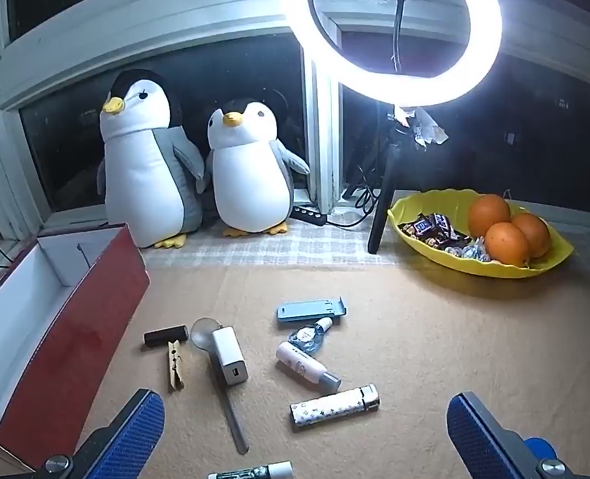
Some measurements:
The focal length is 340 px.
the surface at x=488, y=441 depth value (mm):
69
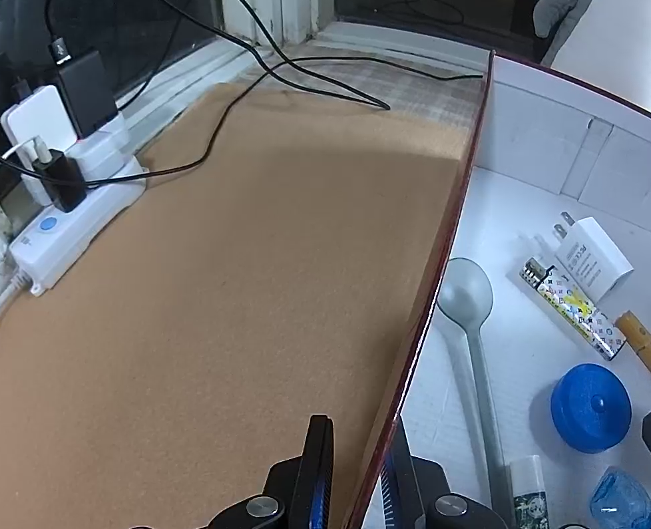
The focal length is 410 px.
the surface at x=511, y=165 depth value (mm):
302
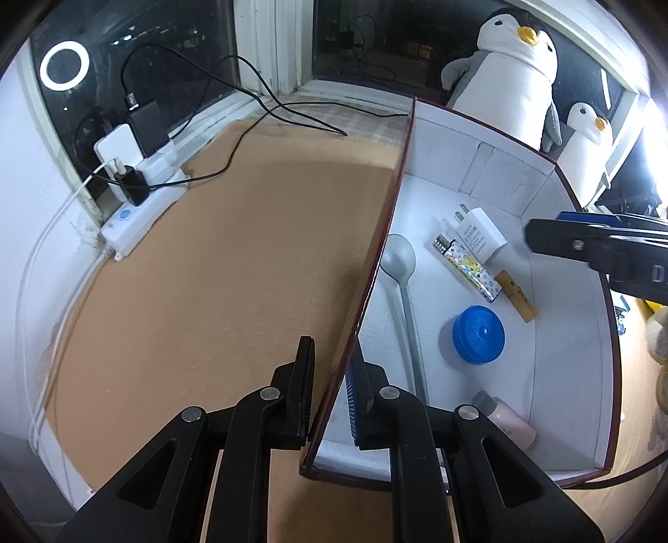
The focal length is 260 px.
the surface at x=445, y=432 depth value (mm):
64
